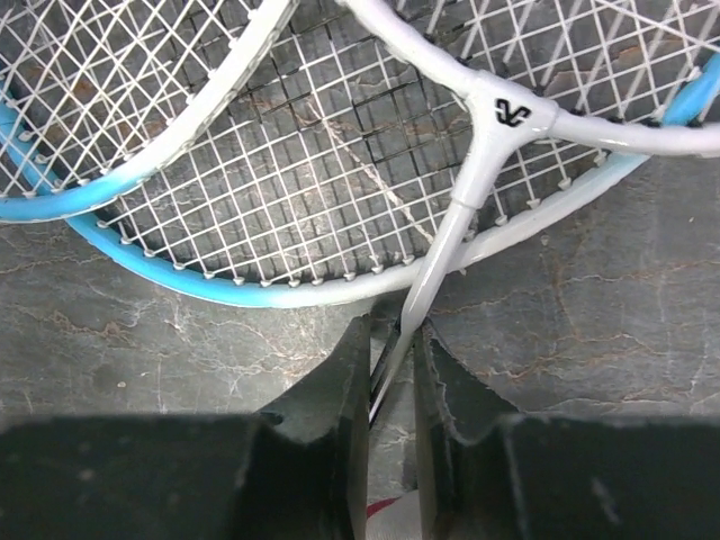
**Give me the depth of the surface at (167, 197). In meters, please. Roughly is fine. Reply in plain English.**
The range from the camera to the surface at (167, 197) is 0.16 meters.

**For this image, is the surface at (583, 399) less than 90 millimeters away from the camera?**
No

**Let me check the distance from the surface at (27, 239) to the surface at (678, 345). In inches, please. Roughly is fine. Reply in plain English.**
Measured point to point, the surface at (27, 239) and the surface at (678, 345) are 9 inches apart.

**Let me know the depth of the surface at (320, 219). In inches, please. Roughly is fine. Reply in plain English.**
From the lens, the surface at (320, 219) is about 6 inches away.

